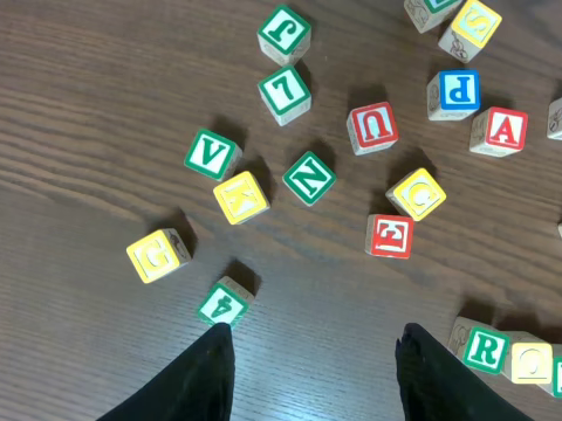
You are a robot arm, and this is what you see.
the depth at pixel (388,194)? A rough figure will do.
About 29 cm.

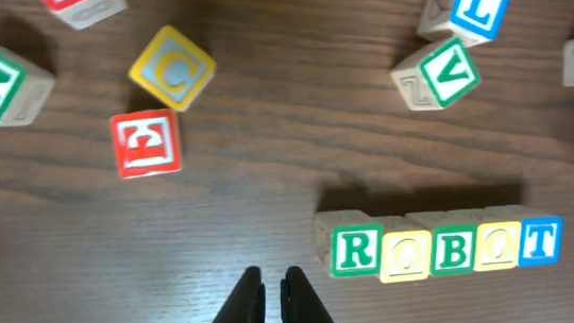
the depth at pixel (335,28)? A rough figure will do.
About 20 cm.

